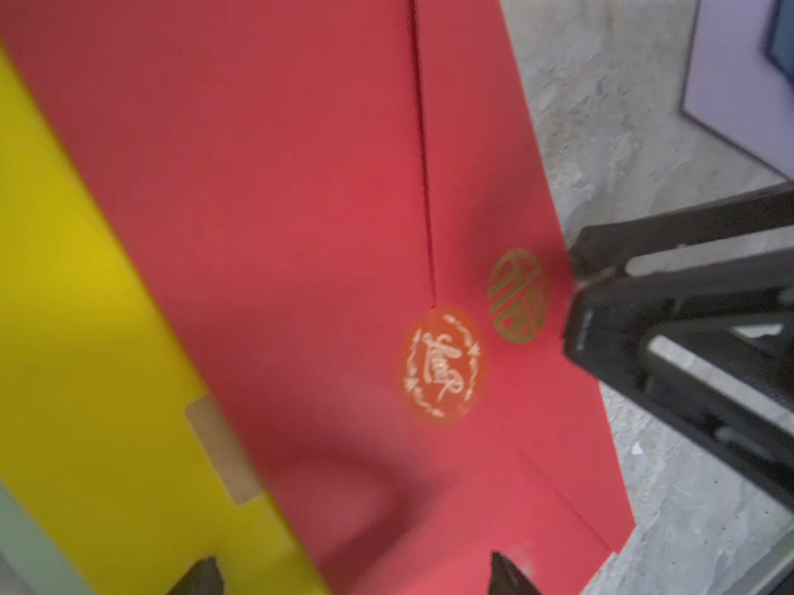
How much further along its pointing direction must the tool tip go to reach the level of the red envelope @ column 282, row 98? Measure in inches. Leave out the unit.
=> 1.5
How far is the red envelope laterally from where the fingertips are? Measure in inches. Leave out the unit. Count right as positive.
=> -0.6
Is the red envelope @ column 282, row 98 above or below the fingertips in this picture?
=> above
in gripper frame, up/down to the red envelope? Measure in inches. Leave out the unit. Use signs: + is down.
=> -3.5
